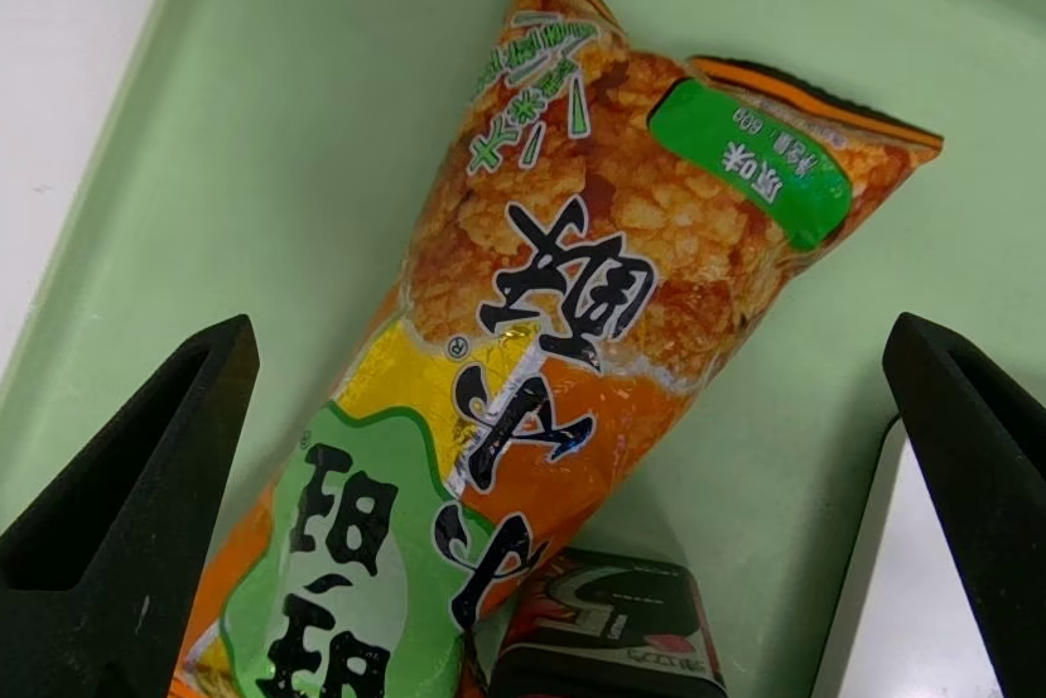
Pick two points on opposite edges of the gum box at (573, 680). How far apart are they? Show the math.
Real size ≈ 4.0 cm
Endpoints: (488, 678), (724, 686)
Size in the image = √((724 - 488)² + (686 - 678)²) = 236 px
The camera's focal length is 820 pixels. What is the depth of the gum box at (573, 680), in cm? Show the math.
Distance = focal length × real size / size in the image = 820 × 4.0 / 236 = 13.9 cm
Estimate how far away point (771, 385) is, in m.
0.20
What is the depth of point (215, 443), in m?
0.10
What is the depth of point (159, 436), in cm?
9.4
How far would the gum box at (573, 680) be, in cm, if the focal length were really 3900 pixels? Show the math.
Distance = focal length × real size / size in the image = 3900 × 4.0 / 236 = 66.1 cm
